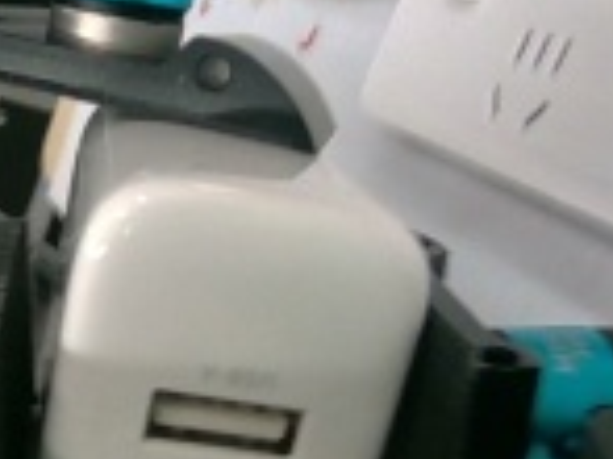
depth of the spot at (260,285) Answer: 3.1 in
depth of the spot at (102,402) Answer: 3.1 in
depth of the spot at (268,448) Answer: 3.3 in
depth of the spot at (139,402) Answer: 3.1 in
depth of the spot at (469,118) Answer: 9.9 in
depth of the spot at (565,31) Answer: 9.3 in
